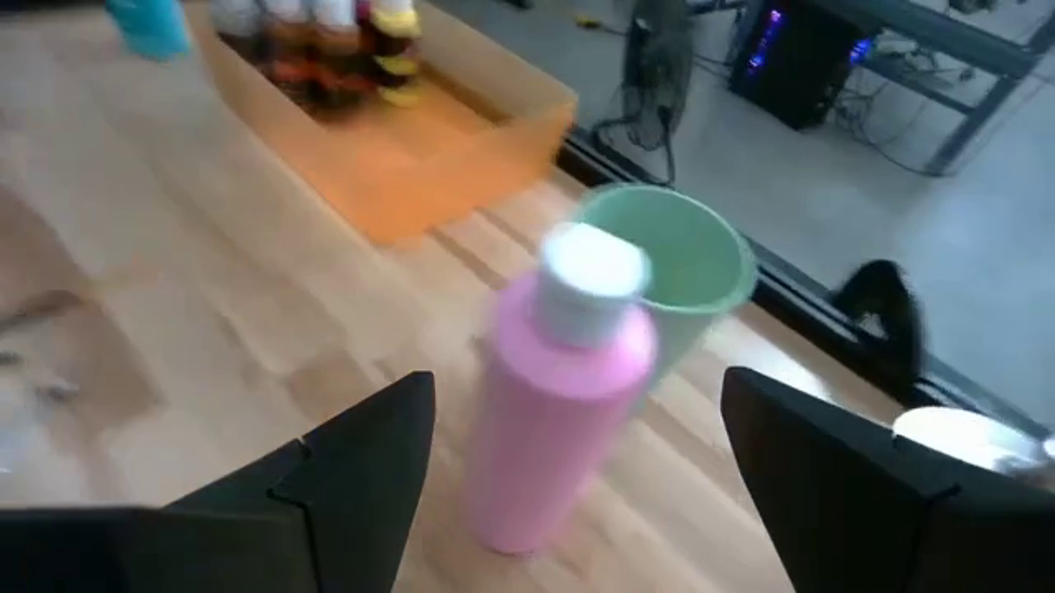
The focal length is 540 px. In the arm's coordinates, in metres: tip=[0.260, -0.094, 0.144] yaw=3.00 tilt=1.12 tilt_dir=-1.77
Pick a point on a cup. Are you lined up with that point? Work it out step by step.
Cup: at (684, 256)
Where the gripper would land if it went straight down: below the picture
Gap right in the picture ≈ 0.073 m
Gap up in the picture ≈ 0.138 m
Picture right, in the arm's axes = (cos(yaw), sin(yaw)) = (cos(3.00), sin(3.00)) = (-0.990, 0.141)
Picture up, in the arm's axes = (-sin(yaw), cos(yaw)) = (-0.141, -0.990)
Move = gap right × picture right + gap up × picture up = 0.073 × (-0.990, 0.141) + 0.138 × (-0.141, -0.990) = (-0.092, -0.126) m
Target = tip + move = (0.260, -0.094) + (-0.092, -0.126) = (0.168, -0.220) m
Distance to move = √((-0.092)² + (-0.126)²) = 0.156 m
Lined up (within 0.02 m)? 0.156 ≥ 0.02, so no
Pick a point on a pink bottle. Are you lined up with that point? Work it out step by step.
Pink bottle: at (561, 396)
Where the gripper would land if it went straight down: below the picture
Gap right in the picture ≈ -0.001 m
Gap up in the picture ≈ 0.017 m
Picture right, in the arm's axes = (cos(yaw), sin(yaw)) = (cos(3.00), sin(3.00)) = (-0.990, 0.141)
Picture up, in the arm's axes = (-sin(yaw), cos(yaw)) = (-0.141, -0.990)
Move = gap right × picture right + gap up × picture up = -0.001 × (-0.990, 0.141) + 0.017 × (-0.141, -0.990) = (-0.001, -0.017) m
Target = tip + move = (0.260, -0.094) + (-0.001, -0.017) = (0.259, -0.111) m
Distance to move = √((-0.001)² + (-0.017)²) = 0.017 m
Lined up (within 0.02 m)? 0.017 < 0.02, so yes
